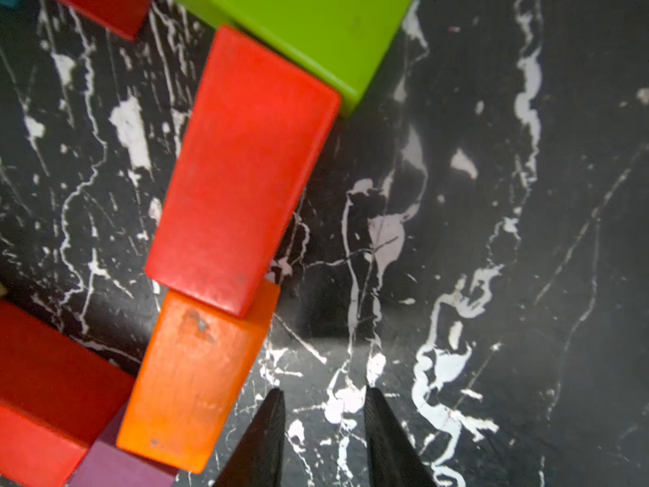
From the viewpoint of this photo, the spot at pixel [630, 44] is eight centimetres away.
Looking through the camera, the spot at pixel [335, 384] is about twelve centimetres away.
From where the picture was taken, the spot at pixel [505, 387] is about twelve centimetres away.
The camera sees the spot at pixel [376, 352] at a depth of twelve centimetres.
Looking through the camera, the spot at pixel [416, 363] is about twelve centimetres away.
